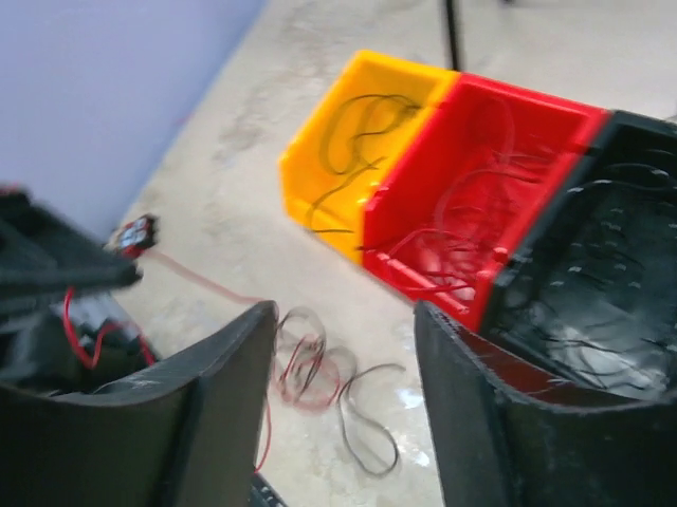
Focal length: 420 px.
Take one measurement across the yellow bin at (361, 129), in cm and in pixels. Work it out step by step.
True size ≈ 17.8 cm
Opposite edges: (311, 229), (399, 60)
Apparent size = √((399 − 311)² + (229 − 60)²) = 191 px
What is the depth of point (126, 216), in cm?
72.2
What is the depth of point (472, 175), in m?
0.383
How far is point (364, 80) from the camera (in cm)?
41.3
